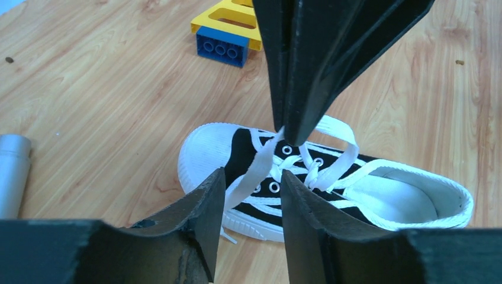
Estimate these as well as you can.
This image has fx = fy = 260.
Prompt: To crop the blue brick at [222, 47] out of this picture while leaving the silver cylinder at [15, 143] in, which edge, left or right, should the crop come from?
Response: right

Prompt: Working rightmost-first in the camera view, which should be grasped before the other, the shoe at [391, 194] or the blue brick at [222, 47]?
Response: the shoe

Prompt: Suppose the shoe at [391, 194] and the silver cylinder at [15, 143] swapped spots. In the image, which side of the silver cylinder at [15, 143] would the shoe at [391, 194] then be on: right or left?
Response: left

